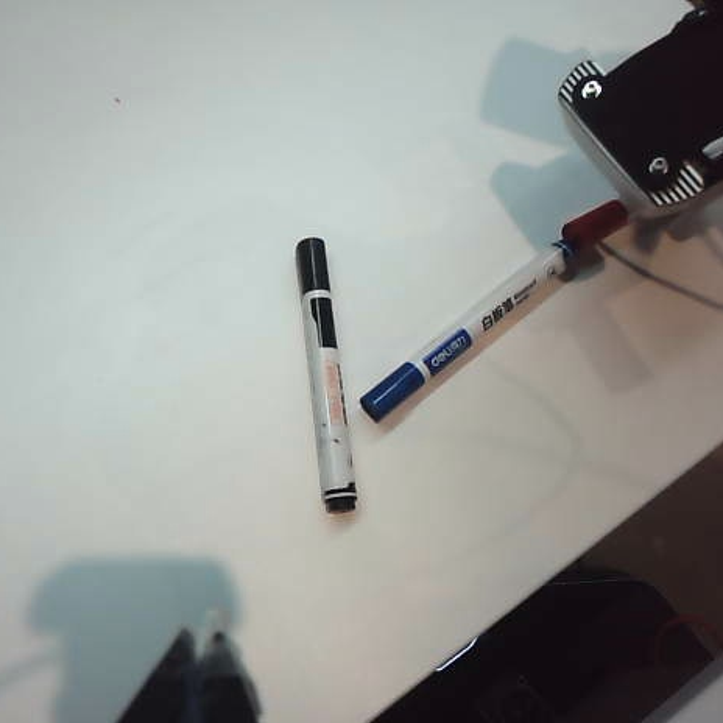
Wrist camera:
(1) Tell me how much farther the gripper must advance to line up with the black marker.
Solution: 243 mm
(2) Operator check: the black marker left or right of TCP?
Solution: right
